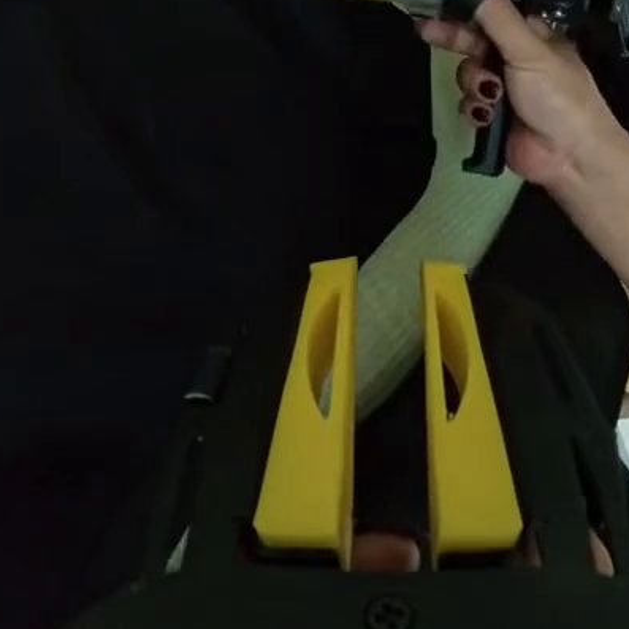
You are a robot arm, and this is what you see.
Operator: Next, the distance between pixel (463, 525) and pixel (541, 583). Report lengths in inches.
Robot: 0.7 inches.
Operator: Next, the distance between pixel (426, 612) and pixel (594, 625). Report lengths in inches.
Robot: 0.9 inches.
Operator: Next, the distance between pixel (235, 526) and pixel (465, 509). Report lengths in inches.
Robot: 1.5 inches.
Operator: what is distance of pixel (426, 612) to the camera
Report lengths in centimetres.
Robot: 4.9 centimetres.
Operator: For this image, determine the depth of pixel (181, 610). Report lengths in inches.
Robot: 2.1 inches.
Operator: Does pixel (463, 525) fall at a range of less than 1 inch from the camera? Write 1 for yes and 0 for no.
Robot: 0
